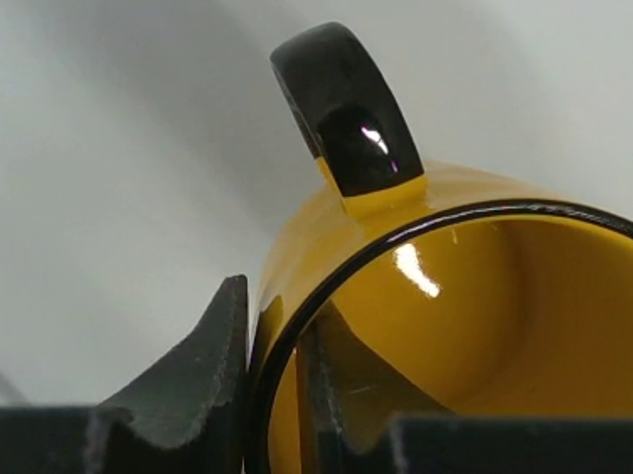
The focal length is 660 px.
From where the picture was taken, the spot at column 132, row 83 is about 23.0 cm away.
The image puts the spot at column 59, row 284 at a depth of 24.9 cm.
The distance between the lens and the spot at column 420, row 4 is 22.4 cm.
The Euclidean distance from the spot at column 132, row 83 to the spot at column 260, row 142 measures 5.0 cm.
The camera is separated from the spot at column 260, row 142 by 23.5 cm.
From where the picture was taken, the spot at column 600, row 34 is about 22.6 cm away.
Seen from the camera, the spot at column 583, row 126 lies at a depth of 23.4 cm.
